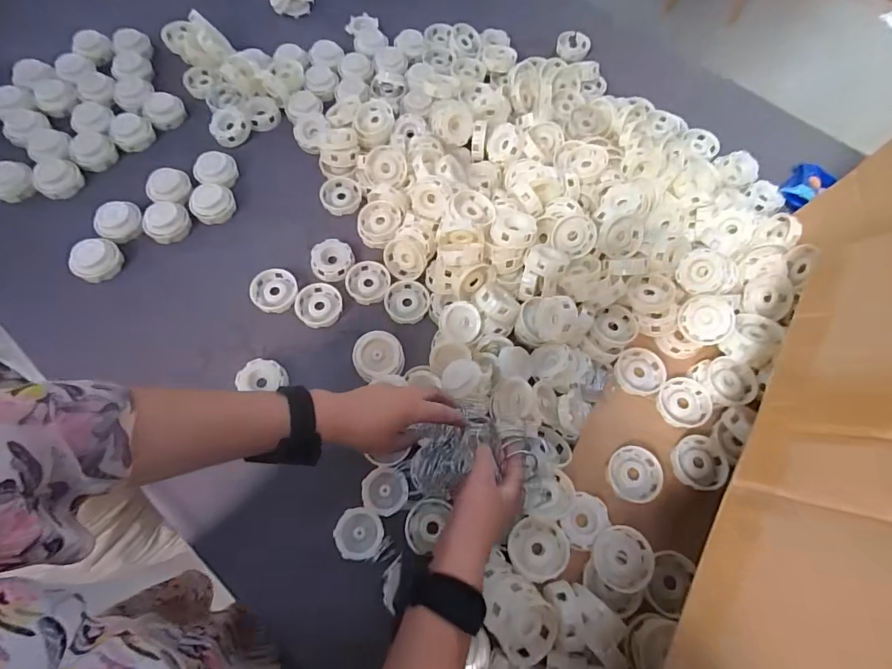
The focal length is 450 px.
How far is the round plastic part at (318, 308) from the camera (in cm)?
62.4
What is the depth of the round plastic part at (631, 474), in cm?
53.1
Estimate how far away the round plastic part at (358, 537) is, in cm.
51.4
